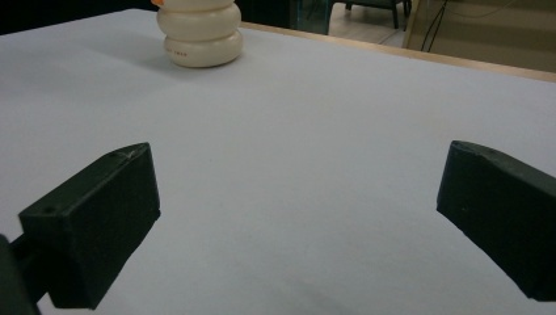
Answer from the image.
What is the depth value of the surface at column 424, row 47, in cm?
I'd say 138.0 cm.

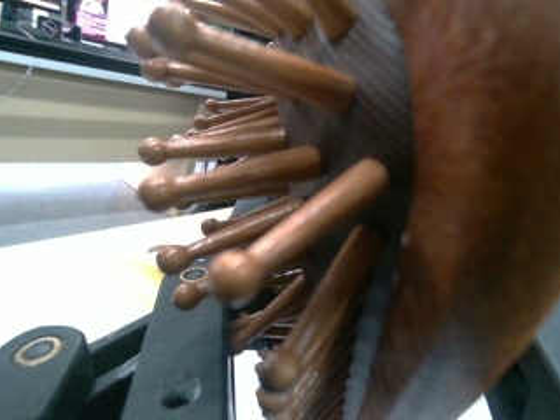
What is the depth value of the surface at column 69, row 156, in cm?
I'd say 151.5 cm.

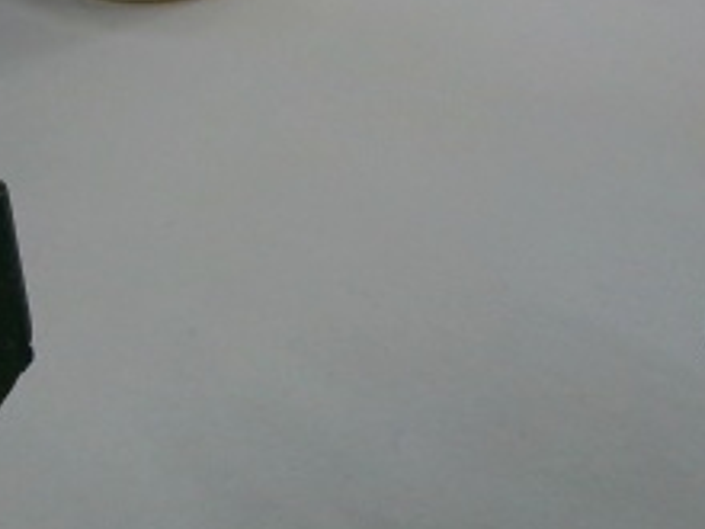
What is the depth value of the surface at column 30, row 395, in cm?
I'd say 16.8 cm.

